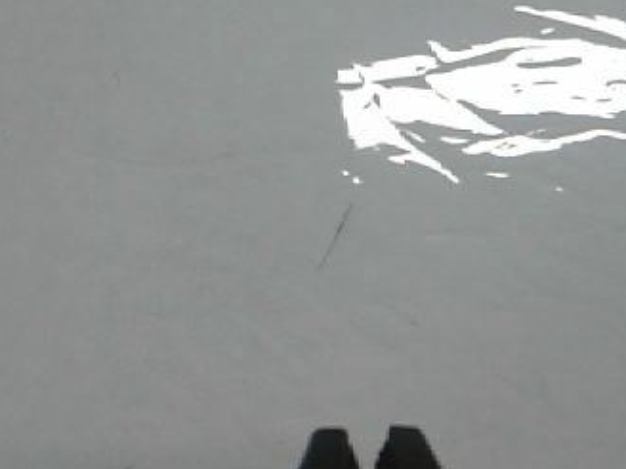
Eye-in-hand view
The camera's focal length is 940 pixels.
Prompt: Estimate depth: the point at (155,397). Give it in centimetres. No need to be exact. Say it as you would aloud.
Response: twenty centimetres

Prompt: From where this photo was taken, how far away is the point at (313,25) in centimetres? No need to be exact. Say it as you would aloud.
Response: twenty-four centimetres

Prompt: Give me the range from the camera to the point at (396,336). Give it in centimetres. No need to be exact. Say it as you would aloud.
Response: twenty centimetres

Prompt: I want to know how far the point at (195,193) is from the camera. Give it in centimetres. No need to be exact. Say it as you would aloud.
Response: twenty-two centimetres

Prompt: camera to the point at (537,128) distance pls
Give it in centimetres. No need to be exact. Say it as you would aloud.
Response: twenty-two centimetres

